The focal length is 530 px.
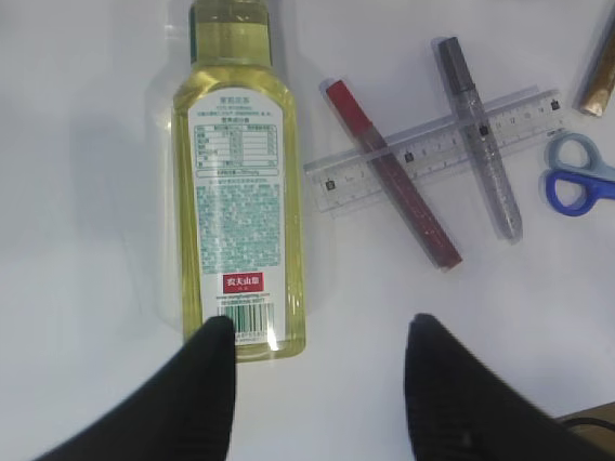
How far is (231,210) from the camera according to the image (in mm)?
244

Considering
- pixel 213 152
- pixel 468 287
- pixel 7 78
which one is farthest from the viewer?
pixel 468 287

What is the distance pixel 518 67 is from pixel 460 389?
11.85 inches

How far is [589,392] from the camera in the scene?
0.346 metres

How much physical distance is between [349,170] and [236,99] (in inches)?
3.55

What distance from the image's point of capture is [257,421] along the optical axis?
31.0 cm

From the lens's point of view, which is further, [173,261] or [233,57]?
[173,261]

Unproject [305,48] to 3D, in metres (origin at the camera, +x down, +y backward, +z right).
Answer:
(-0.108, -0.313, -0.001)

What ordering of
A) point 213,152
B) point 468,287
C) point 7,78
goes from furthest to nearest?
point 468,287, point 7,78, point 213,152

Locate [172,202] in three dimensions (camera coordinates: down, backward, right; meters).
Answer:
(-0.016, -0.301, -0.076)

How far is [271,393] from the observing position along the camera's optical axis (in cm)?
31.1

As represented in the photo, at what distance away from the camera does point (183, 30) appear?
301 millimetres

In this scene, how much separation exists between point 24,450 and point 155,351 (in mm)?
82

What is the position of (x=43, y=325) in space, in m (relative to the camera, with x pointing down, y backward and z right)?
(0.050, -0.290, -0.141)

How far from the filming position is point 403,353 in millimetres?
324

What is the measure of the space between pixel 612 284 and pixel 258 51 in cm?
26.9

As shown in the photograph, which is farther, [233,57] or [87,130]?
[87,130]

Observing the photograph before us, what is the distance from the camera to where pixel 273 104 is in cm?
24.9

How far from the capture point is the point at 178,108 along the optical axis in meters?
0.249

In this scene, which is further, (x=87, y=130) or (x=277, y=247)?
(x=87, y=130)

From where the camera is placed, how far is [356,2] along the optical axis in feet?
1.043

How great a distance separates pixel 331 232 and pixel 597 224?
176 mm

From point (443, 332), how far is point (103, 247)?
23.2 cm
